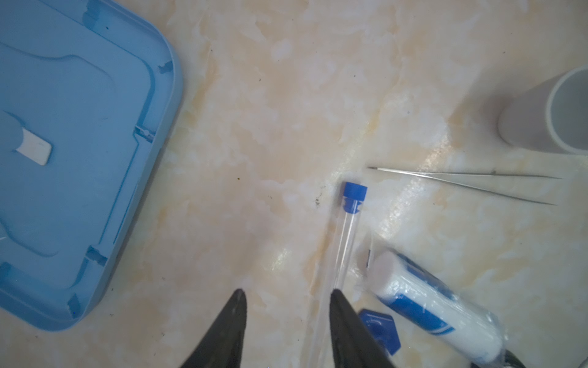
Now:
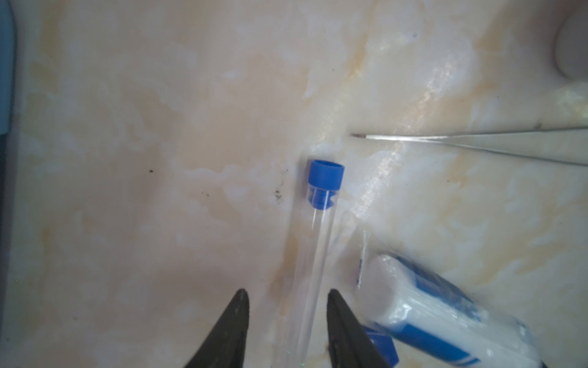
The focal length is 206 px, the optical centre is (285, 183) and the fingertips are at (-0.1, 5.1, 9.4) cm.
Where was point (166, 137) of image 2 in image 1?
[252, 158]
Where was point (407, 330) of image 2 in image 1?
[399, 300]
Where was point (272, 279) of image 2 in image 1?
[307, 264]
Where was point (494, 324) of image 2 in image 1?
[467, 305]
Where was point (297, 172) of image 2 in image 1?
[331, 188]
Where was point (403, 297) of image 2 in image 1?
[397, 274]
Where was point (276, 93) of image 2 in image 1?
[322, 139]
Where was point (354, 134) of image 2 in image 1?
[370, 167]
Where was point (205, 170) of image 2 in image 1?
[272, 181]
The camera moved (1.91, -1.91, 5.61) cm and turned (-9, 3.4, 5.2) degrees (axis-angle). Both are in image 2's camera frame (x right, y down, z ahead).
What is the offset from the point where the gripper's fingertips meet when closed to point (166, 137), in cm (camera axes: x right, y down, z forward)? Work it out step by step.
In image 1: (252, 158)
Lens distortion: small
Without the rotation = (252, 158) rotated by (9, -3.4, -5.2) degrees = (234, 128)
Shift in x = 234 - 166 = 68 px
Pixels from centre = 234 - 285 = -51 px
Depth = (focal length · move right - pixels from centre · move ahead) / shift = (206 · 1.91 - (-51) · 5.61) / 68 = (393.46 - (-286.11)) / 68 = 679.57 / 68 = 10.0 cm
Right of the camera = (x - centre x) · depth / focal length = (166 - 285) · 10.0 / 206 = -5.8 cm
Down from the camera = (y - centre y) · depth / focal length = (137 - 183) · 10.0 / 206 = -2.2 cm
From the fingertips = (right, down, depth) - fingertips = (-5.8, -2.2, 10.0) - (-0.1, 5.1, 9.4) = (-5.7, -7.3, 0.6) cm
Would closing now pinch that exact spot? no
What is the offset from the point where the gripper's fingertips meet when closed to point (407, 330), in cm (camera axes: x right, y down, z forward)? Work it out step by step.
In image 1: (399, 300)
Lens distortion: small
Without the rotation = (399, 300) rotated by (9, -3.4, -5.2) degrees = (384, 249)
Shift in y = 249 - 330 = -81 px
Pixels from centre = 249 - 183 = 66 px
Depth = (focal length · move down - pixels from centre · move ahead) / shift = (206 · (-1.91) - 66 · 5.61) / (-81) = (-393.46 - 370.26) / (-81) = -763.72 / (-81) = 9.4 cm
Right of the camera ≈ 5.6 cm
Down from the camera ≈ 6.3 cm
From the fingertips = (right, down, depth) - fingertips = (5.6, 6.3, 9.4) - (-0.1, 5.1, 9.4) = (5.7, 1.2, 0.0) cm
Would closing now pinch that exact spot? no
